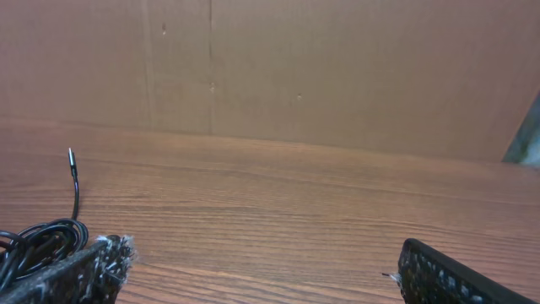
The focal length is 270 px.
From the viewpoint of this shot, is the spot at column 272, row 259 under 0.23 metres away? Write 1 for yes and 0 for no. 0
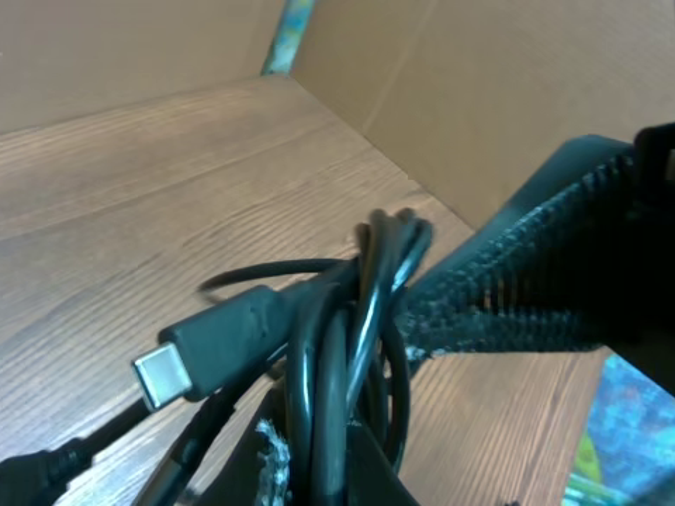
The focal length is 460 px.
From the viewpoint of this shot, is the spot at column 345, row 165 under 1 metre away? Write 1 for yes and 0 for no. 1
